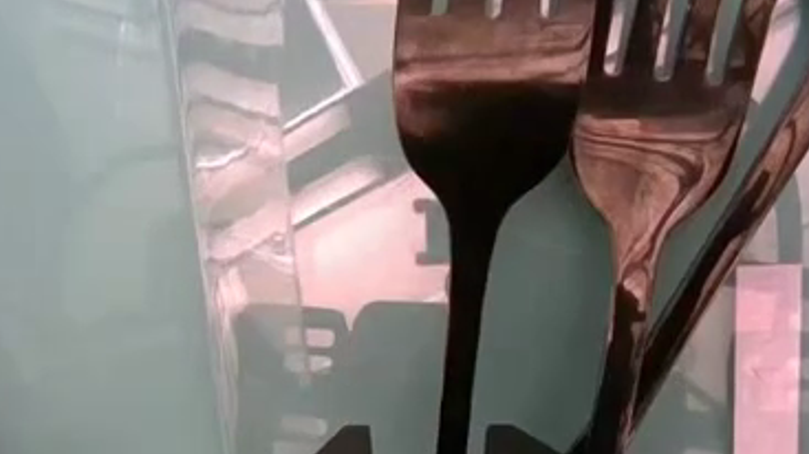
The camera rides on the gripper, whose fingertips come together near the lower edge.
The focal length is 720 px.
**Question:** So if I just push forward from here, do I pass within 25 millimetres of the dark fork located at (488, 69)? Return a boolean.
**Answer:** False

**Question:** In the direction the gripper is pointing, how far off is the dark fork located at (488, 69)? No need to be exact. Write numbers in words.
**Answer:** Seven millimetres.

